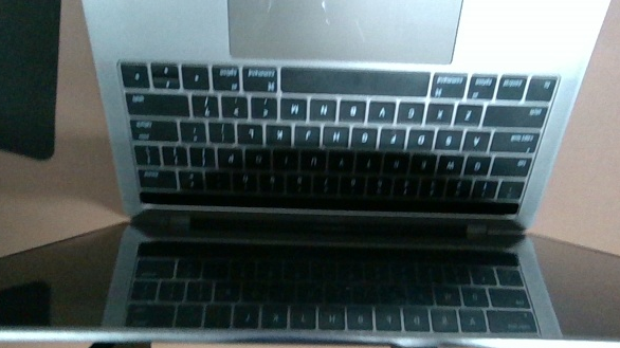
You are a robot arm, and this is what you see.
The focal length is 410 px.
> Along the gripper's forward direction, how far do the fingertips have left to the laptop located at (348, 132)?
4.4 in
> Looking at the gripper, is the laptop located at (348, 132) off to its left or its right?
right
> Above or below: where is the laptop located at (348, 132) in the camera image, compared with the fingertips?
above
